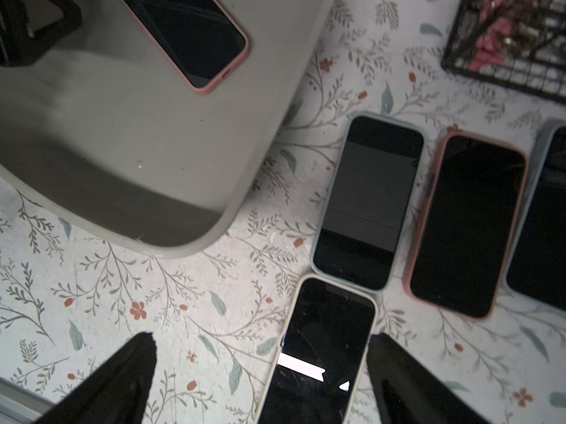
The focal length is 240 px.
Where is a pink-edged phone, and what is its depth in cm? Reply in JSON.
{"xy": [463, 234], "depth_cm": 21.7}
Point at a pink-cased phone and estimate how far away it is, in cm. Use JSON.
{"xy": [455, 132], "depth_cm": 22.3}
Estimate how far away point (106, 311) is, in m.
0.251
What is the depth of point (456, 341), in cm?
21.9
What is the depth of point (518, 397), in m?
0.210
